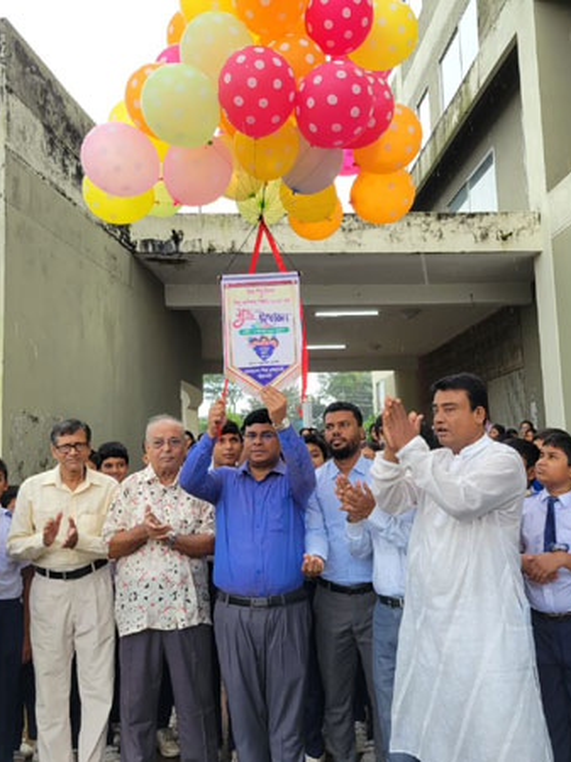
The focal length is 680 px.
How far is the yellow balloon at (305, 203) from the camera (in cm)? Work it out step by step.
Edge pixels: (281, 201), (339, 200)
Real size ≈ 35.5 cm
Size in pixels = √((339 − 281)² + (201 − 200)²) = 58 px
Distance from the camera = focal length × real size / size in pixels = 680 × 35.5 / 58 = 416.2 cm
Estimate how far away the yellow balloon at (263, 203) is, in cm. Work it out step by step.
Edge pixels: (235, 204), (282, 204)
Real size ≈ 29.0 cm
Size in pixels = 282 − 235 = 47 px
Distance from the camera = focal length × real size / size in pixels = 680 × 29.0 / 47 = 419.6 cm
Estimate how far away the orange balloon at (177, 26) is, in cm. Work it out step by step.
Edge pixels: (181, 13), (168, 45)
Real size ≈ 20.7 cm
Size in pixels = √((181 − 168)² + (45 − 13)²) = 35 px
Distance from the camera = focal length × real size / size in pixels = 680 × 20.7 / 35 = 402.2 cm
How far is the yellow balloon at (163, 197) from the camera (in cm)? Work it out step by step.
Edge pixels: (155, 184), (176, 213)
Real size ≈ 22.8 cm
Size in pixels = √((176 − 155)² + (213 − 184)²) = 36 px
Distance from the camera = focal length × real size / size in pixels = 680 × 22.8 / 36 = 430.7 cm
